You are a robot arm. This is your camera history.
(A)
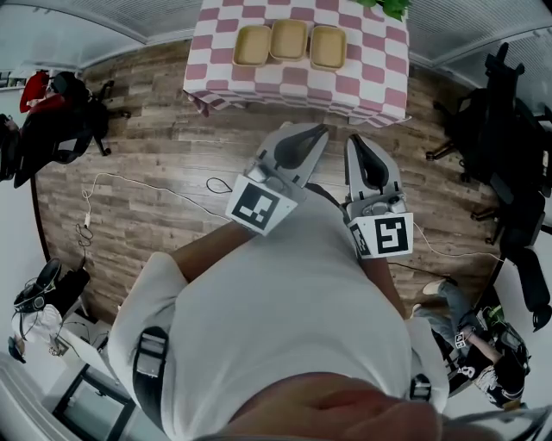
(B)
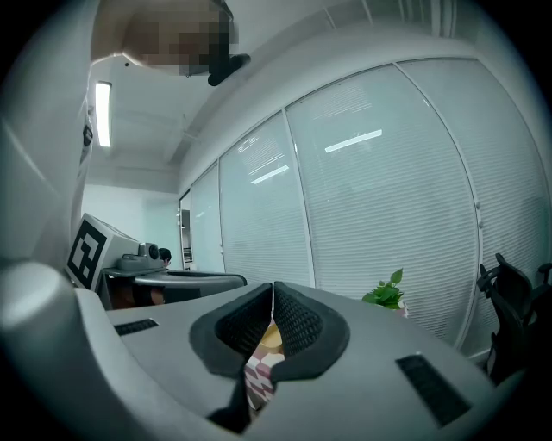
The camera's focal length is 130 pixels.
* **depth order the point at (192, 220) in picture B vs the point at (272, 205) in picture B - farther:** the point at (192, 220) in picture B
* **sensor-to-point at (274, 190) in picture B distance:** 42.0 in
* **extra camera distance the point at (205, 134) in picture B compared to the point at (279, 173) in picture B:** 39.7 in
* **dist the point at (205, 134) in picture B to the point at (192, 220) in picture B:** 65.3 in
